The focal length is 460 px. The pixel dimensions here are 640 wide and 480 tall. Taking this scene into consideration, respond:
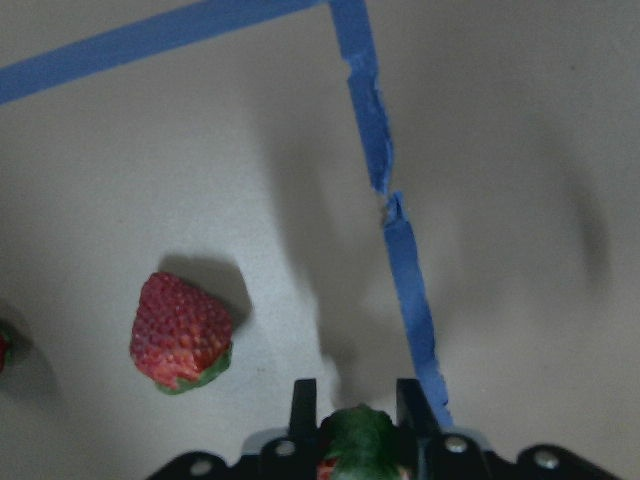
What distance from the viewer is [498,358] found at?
0.166 m

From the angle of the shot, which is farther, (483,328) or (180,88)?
(483,328)

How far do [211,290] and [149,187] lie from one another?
0.041 meters

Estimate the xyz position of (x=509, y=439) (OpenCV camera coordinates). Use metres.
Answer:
(0.072, 0.076, 0.178)

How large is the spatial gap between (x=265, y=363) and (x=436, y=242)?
7.6cm

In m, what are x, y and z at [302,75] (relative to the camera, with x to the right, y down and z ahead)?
(-0.006, -0.049, 0.138)

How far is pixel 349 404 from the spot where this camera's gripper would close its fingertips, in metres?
0.017

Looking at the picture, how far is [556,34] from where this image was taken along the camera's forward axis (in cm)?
13.1

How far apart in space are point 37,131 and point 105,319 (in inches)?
2.70

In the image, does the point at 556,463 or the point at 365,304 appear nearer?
the point at 556,463

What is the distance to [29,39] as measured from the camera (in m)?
0.139

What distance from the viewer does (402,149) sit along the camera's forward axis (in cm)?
14.4

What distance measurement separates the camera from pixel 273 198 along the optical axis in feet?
0.495

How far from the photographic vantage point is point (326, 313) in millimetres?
164

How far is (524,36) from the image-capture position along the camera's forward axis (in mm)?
131

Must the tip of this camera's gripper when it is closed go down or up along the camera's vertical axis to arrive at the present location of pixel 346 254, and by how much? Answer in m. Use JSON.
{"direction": "up", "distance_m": 0.053}

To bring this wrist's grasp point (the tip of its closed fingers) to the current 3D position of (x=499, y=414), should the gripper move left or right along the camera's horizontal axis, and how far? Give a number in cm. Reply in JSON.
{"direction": "right", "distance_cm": 5.5}

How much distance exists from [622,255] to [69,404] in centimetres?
21.1

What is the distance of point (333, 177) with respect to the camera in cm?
14.8

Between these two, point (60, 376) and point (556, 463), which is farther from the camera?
point (60, 376)

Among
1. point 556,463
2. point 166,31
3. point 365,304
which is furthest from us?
point 365,304

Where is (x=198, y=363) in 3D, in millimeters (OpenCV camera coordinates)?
(-38, 38, 143)

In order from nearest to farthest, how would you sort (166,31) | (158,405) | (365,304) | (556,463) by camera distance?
(556,463) → (166,31) → (365,304) → (158,405)

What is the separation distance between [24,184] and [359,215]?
112 mm

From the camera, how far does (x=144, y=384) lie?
0.588 ft

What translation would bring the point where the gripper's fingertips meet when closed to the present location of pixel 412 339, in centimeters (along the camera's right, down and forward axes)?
(2.0, -2.3, 0.5)

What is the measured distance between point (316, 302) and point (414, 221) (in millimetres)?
44
